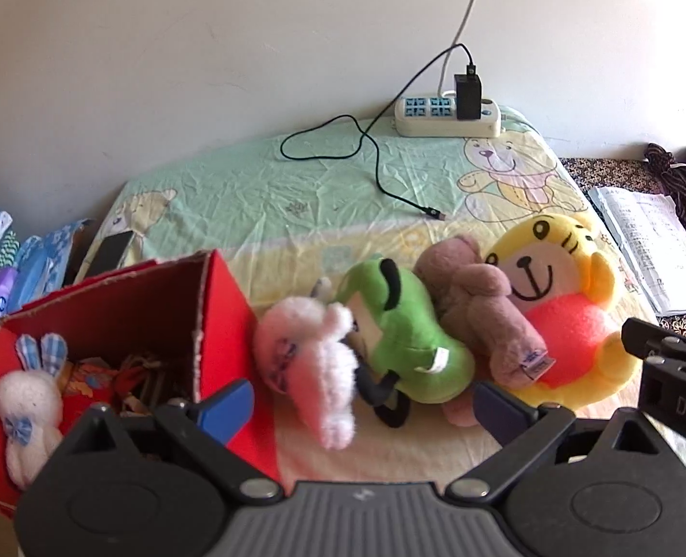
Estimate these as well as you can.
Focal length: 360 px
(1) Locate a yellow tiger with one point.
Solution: x=571, y=303
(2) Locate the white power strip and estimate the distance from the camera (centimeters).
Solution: x=446, y=115, 50.1 cm
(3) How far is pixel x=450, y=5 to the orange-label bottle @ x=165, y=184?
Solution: I can't answer that: there isn't an orange-label bottle in the photo.
